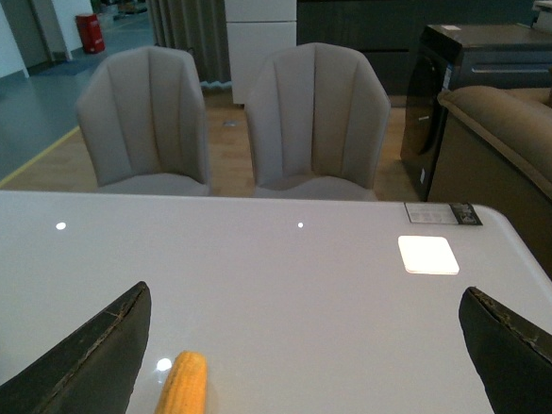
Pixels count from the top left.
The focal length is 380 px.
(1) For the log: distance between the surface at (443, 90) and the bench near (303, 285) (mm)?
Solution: 1539 mm
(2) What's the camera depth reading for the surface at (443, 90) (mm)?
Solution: 1765 mm
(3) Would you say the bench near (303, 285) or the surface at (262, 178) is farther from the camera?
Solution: the surface at (262, 178)
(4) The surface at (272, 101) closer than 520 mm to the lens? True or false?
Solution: false
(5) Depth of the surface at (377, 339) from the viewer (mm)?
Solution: 503 mm
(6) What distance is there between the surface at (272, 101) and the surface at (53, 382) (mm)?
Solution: 1174 mm
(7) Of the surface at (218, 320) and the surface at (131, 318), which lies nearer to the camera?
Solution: the surface at (131, 318)
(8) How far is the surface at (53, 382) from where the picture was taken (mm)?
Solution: 64 mm
